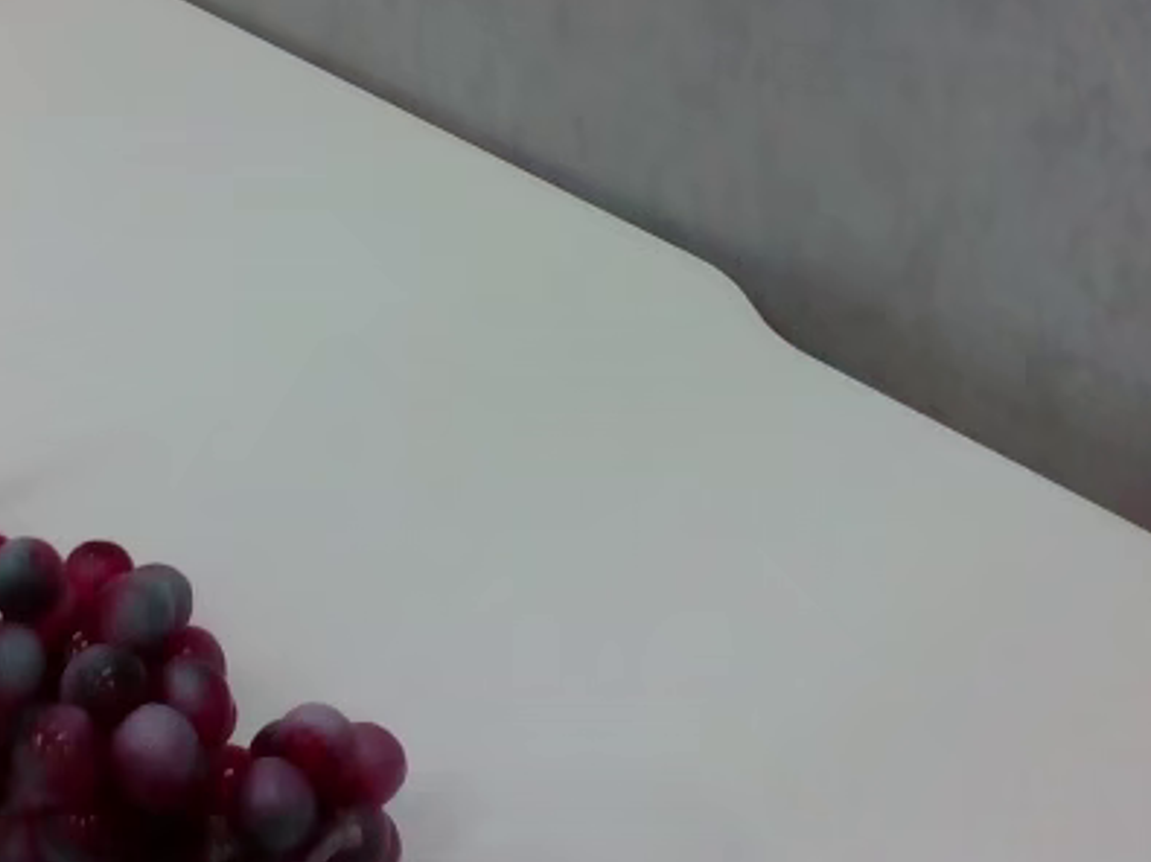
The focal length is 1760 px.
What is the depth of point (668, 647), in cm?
49.2
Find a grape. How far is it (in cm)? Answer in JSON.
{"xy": [155, 744], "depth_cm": 36.8}
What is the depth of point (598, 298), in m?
0.655
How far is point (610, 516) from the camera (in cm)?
54.2
